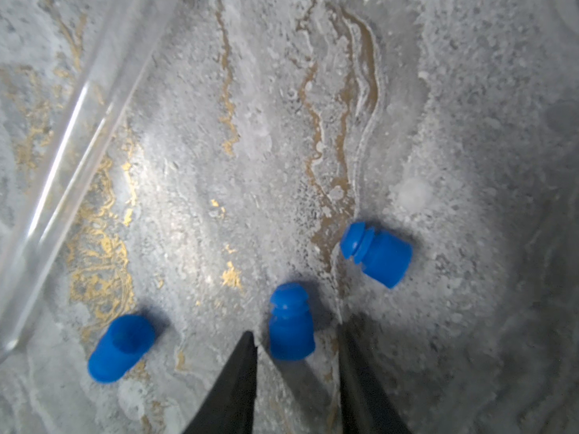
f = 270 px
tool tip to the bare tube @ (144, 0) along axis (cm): 4.8
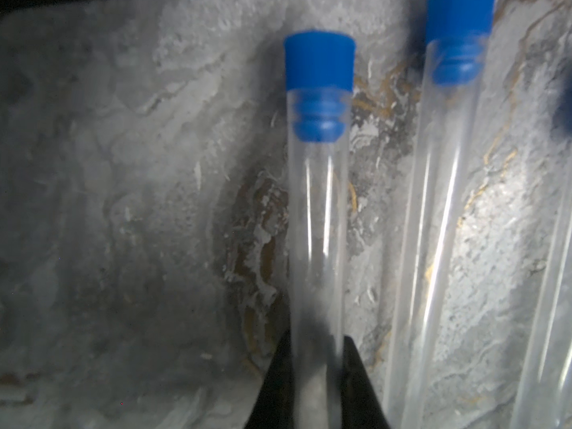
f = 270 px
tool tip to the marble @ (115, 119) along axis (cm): 1.8
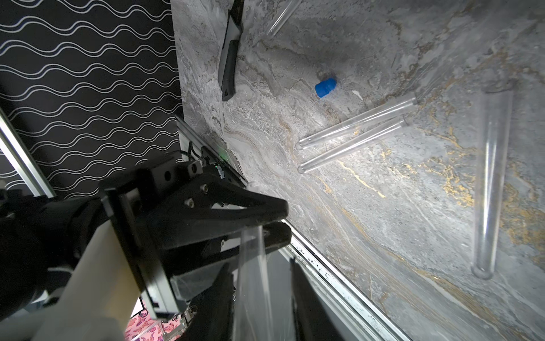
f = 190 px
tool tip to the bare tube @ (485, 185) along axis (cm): 7.3
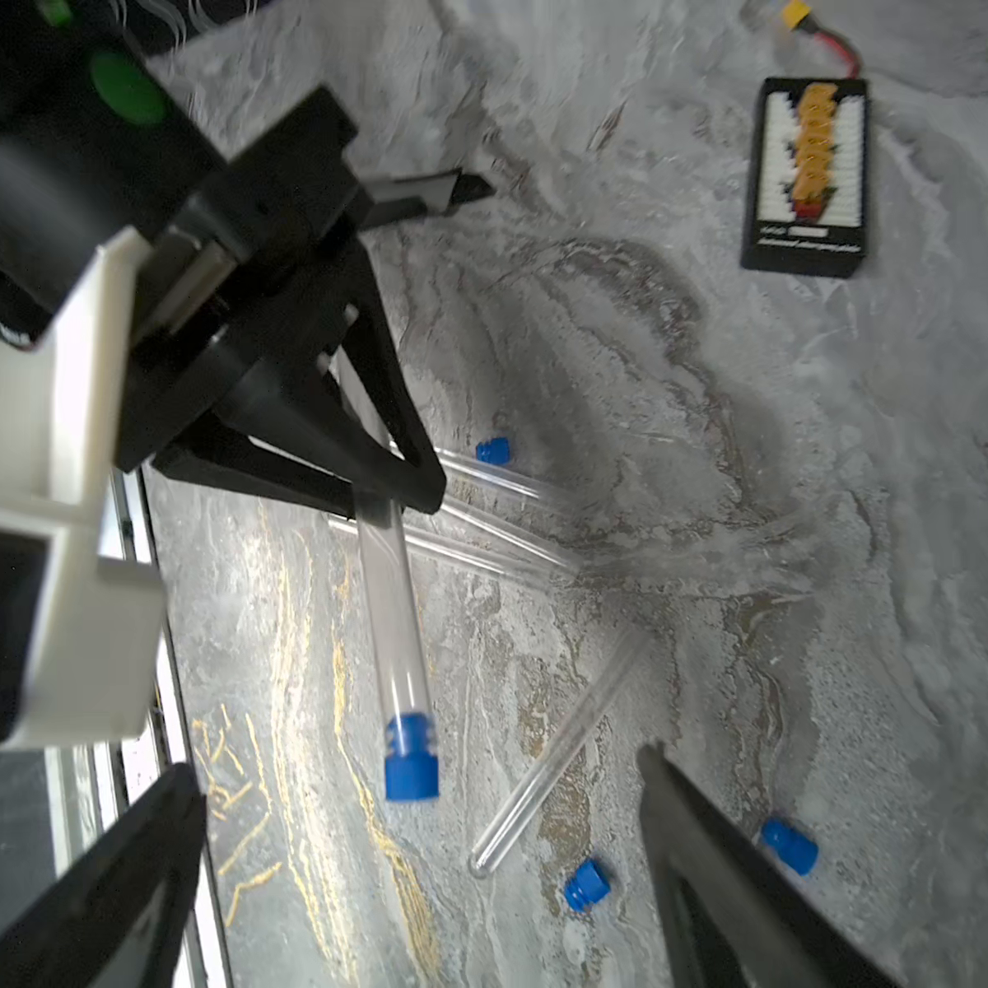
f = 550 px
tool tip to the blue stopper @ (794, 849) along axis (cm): 10.2
